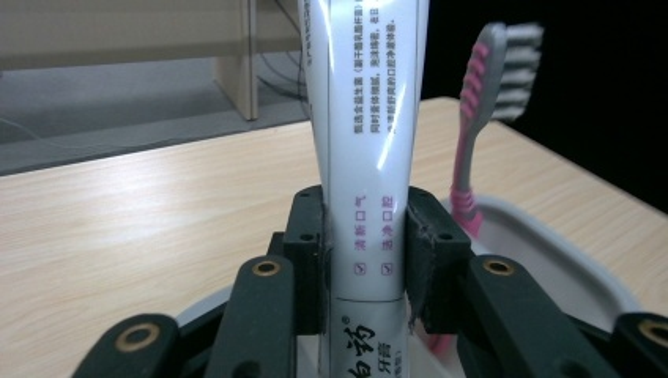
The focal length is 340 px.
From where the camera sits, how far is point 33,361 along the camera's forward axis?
180 mm

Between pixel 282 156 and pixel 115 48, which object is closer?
pixel 282 156

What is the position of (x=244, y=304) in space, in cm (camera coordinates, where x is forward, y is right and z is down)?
(6.1, -1.6, 2.1)

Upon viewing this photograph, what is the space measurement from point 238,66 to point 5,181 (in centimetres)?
141.5

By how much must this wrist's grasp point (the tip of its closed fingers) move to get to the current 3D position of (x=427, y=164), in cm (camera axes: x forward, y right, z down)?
(27.6, 9.7, -3.6)

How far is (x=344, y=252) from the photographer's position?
0.093 m

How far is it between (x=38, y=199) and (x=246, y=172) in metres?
0.164

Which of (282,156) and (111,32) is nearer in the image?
(282,156)

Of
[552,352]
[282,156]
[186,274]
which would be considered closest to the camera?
[552,352]

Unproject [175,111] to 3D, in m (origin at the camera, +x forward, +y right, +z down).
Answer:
(1.663, -0.774, -0.383)

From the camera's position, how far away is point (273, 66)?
2010mm

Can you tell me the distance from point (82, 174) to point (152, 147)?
1.272 metres

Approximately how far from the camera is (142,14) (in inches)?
47.29

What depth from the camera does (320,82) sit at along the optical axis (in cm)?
9.1

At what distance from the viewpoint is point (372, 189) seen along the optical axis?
0.300ft

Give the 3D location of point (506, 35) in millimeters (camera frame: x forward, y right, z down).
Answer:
(99, 50, -45)

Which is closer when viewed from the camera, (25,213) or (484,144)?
(25,213)

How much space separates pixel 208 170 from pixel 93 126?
4.872 feet

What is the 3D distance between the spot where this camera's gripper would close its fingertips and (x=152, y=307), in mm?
171

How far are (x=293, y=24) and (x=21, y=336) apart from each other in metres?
1.535

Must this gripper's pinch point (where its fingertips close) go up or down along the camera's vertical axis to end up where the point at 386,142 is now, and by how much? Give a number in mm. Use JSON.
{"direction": "up", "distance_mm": 20}

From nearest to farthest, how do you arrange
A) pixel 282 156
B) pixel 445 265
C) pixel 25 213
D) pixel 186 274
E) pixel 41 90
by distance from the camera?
pixel 445 265, pixel 186 274, pixel 25 213, pixel 282 156, pixel 41 90

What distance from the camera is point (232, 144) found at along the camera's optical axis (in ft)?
1.203

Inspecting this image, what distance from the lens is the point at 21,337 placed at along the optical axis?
18.8cm

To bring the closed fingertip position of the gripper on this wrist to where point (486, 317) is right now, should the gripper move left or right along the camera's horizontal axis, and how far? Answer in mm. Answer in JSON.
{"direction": "right", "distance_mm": 18}

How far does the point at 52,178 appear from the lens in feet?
0.944
